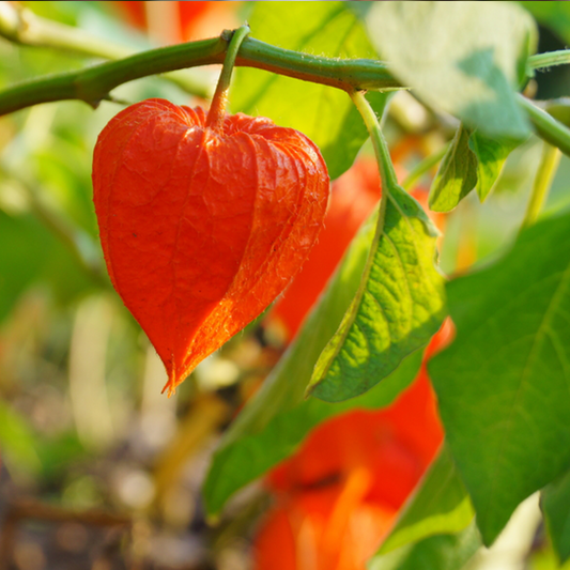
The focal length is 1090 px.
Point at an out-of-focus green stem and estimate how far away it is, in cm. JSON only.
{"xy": [541, 183], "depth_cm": 22.8}
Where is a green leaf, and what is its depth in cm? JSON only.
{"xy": [289, 386], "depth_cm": 21.2}
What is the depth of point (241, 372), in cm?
34.1
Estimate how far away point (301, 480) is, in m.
0.33
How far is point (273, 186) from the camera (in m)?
0.17
